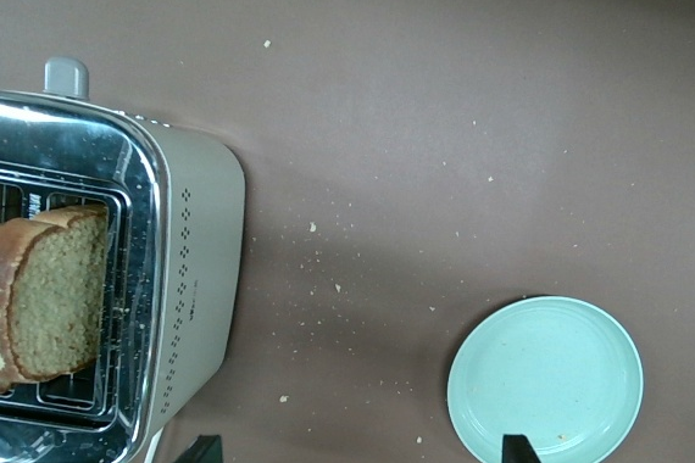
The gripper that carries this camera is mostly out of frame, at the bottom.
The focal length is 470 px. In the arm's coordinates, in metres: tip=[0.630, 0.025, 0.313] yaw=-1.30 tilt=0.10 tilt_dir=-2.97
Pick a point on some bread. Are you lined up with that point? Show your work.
Bread: pixel (51, 293)
Where the gripper would land: (387, 268)
Error right in the picture ≈ -0.194 m
Error up in the picture ≈ 0.028 m (measured parallel to the ground, though from here the point appears below the landing spot)
Picture right, in the arm's axes = (cos(yaw), sin(yaw)) = (cos(-1.30), sin(-1.30)) = (0.267, -0.964)
Picture up, in the arm's axes = (-sin(yaw), cos(yaw)) = (0.964, 0.267)
Move = error right · picture right + error up · picture up = -0.194 · (0.267, -0.964) + 0.028 · (0.964, 0.267) = (-0.025, 0.194) m
New position = tip + move = (0.630, 0.025) + (-0.025, 0.194) = (0.605, 0.219) m
Distance to move = √((-0.025)² + 0.194²) = 0.196 m
Lined up (within 0.02 m)? 0.196 ≥ 0.02, so no
